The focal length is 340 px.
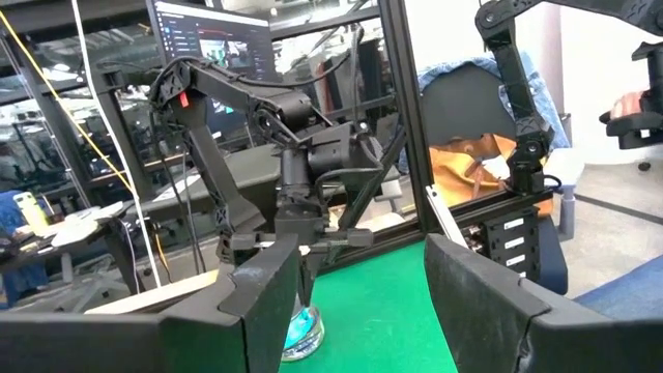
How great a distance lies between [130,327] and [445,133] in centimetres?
137.4

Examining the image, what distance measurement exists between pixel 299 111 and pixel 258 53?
906 mm

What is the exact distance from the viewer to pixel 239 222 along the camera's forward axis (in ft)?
1.87

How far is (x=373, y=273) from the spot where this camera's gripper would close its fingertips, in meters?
0.51

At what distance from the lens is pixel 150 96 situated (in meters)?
0.56

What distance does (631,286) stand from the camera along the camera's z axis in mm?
570

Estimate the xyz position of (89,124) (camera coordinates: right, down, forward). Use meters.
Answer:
(-2.154, -0.572, 2.923)

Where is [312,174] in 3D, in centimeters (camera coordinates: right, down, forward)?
(-2.8, -1.9, 42.2)

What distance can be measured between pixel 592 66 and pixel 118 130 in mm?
3087

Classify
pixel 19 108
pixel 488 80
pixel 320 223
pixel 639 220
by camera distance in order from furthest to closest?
pixel 19 108 → pixel 639 220 → pixel 488 80 → pixel 320 223

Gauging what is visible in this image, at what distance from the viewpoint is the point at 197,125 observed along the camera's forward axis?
0.56 m

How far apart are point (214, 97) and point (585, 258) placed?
1849 mm

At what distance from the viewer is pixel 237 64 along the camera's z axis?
1.09 meters

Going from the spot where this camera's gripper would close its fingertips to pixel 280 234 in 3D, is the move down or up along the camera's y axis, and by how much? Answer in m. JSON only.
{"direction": "down", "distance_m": 0.034}

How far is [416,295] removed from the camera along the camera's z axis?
0.52 metres

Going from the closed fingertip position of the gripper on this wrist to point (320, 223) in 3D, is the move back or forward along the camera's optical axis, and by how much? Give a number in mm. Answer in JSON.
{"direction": "forward", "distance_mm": 275}

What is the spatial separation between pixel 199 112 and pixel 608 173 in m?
2.85

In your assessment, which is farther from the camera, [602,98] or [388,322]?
[602,98]

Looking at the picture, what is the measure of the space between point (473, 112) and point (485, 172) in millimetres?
241

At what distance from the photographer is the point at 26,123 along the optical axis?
2.81 meters

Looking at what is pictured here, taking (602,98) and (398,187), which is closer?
(398,187)

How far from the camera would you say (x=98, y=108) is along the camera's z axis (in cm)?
83.0

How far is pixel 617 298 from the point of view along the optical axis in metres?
0.56

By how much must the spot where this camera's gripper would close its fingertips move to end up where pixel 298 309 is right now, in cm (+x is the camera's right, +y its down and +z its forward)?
(-5.5, 13.1, 31.3)

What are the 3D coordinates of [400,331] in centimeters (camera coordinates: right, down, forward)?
(9.0, 19.3, 45.8)

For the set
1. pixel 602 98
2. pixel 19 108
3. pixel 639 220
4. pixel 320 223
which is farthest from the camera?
pixel 19 108
